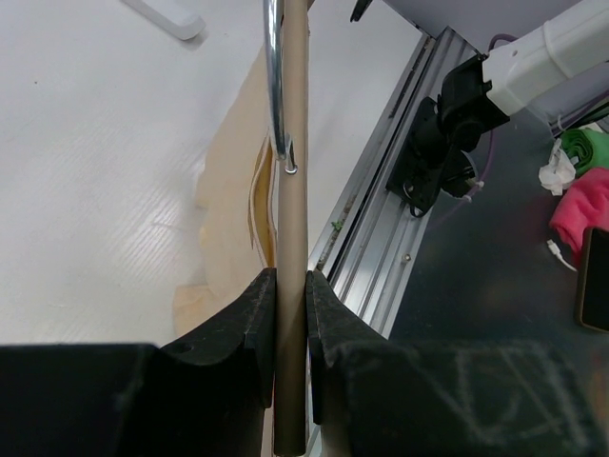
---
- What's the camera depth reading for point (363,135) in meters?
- Roughly 0.534 m.
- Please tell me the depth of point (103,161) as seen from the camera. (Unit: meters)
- 0.380 m or so.
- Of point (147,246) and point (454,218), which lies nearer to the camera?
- Point (147,246), it seems.
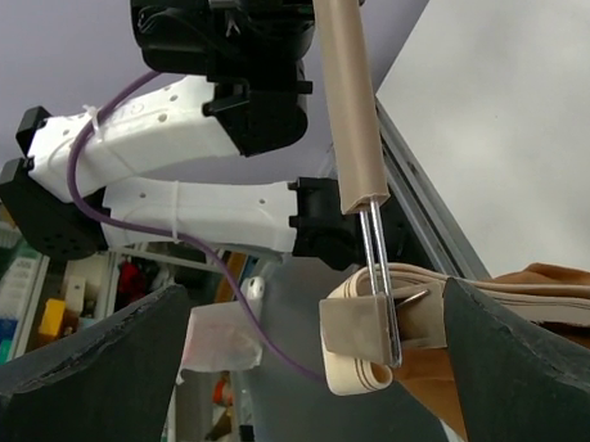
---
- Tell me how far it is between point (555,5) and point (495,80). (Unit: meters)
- It comes to 0.088 m.
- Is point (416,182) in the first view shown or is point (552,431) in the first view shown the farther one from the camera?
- I'd go with point (416,182) in the first view shown.
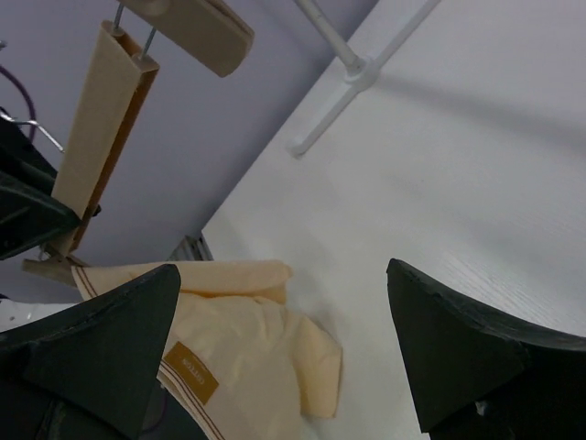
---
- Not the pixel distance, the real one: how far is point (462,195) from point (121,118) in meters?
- roughly 0.373 m
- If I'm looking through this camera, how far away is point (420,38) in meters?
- That's 0.588 m.
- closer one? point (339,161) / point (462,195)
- Should be point (462,195).
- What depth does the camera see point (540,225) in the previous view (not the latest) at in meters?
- About 0.430 m from the camera.
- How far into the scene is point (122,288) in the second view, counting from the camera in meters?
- Depth: 2.785 m.
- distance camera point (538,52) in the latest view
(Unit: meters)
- About 0.431 m from the camera.
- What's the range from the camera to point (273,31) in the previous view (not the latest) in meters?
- It's roughly 0.323 m from the lens.
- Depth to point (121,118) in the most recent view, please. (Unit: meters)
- Looks like 0.170 m.
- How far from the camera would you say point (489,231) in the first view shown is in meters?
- I'd say 0.572 m.
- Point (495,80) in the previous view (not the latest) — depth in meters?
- Roughly 0.522 m.
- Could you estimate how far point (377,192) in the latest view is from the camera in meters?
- Point (377,192) in the latest view sits about 0.510 m away.
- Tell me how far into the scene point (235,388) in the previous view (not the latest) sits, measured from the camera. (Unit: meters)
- I'd say 1.022 m.
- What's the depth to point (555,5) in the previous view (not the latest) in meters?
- About 0.467 m.
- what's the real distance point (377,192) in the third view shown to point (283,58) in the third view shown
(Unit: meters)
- Roughly 0.399 m in a straight line.
